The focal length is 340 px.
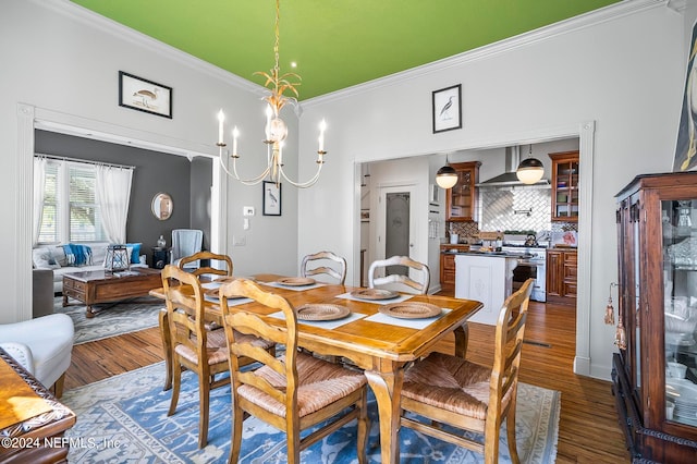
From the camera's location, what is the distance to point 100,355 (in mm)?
3133

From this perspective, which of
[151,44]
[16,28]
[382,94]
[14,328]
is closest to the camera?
[14,328]

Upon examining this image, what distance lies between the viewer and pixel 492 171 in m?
6.98

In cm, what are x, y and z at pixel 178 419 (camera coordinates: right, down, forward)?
(-105, 116, 208)

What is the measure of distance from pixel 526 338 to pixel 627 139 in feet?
7.34

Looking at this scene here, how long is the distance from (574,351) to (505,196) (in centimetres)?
409

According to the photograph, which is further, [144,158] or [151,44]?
[144,158]

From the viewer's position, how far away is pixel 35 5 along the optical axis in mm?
2590

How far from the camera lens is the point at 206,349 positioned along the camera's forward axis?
1.88 metres

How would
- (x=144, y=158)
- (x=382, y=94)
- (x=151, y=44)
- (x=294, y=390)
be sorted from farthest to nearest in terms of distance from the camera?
(x=144, y=158) → (x=382, y=94) → (x=151, y=44) → (x=294, y=390)

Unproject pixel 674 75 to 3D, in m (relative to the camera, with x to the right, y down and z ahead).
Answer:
(2.39, -1.14, 2.47)

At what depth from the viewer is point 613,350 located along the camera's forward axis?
2691 mm

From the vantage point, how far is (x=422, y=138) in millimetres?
3721

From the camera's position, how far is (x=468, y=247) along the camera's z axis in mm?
6754

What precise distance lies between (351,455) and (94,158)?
23.8ft

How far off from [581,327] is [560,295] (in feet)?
10.7

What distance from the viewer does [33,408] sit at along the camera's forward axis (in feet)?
2.90

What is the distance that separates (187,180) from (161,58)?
502 cm

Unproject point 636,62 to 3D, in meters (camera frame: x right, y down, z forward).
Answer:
(2.22, -1.30, 2.60)

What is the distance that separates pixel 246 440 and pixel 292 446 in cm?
72

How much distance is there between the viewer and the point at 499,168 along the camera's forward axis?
6.91 metres

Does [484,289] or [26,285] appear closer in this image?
[26,285]

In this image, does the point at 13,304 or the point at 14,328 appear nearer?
the point at 14,328
